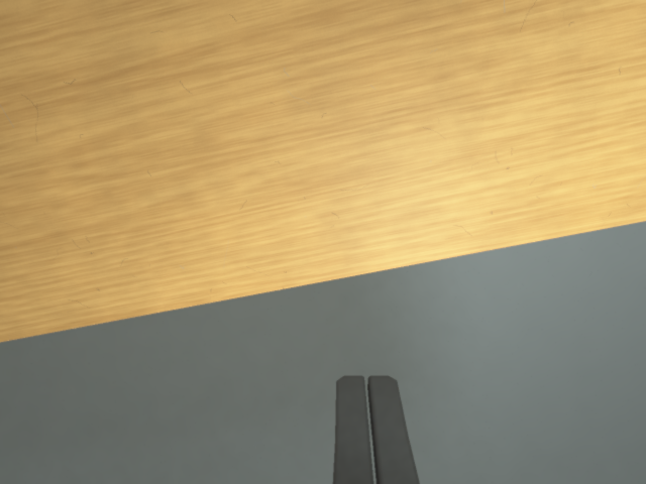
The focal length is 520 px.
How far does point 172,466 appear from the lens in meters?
2.305

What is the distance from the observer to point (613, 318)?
1.842 m

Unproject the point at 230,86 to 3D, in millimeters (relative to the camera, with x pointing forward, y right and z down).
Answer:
(367, -65, -109)

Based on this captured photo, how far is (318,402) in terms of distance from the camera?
2.073m

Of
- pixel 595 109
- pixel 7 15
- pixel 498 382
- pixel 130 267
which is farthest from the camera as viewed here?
pixel 498 382

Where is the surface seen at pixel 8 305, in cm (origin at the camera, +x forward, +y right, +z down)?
(48.0, -28.9, 5.8)

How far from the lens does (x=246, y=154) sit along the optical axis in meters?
0.398

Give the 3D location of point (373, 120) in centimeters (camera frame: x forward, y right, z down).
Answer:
(38.5, 3.7, -8.9)

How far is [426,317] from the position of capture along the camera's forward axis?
1.812 m

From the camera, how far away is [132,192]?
0.414 metres

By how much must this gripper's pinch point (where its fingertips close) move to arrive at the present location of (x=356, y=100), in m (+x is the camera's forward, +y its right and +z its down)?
(0.259, 0.015, -0.133)

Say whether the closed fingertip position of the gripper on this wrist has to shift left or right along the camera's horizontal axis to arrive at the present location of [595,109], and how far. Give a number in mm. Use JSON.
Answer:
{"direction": "right", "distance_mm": 190}

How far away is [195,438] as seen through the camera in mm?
2187

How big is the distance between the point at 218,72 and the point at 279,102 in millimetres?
46

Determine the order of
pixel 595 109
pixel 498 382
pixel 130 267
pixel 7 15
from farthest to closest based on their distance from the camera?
pixel 498 382 > pixel 130 267 > pixel 595 109 > pixel 7 15

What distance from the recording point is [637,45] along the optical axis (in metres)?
0.359

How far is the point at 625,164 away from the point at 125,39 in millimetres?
382

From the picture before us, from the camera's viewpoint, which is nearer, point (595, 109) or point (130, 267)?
point (595, 109)

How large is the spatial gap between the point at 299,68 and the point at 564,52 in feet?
0.600

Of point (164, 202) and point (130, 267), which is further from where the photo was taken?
point (130, 267)

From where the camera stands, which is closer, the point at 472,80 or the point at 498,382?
the point at 472,80

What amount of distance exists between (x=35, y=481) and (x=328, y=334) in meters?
1.584

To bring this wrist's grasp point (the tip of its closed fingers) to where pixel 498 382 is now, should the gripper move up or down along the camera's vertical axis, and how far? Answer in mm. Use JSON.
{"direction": "down", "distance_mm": 515}

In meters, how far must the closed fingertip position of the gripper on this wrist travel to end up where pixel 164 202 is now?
0.339

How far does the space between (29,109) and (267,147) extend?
17.0 cm

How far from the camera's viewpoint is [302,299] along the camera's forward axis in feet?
5.734

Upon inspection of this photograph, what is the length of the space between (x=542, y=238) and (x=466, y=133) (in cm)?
12.9
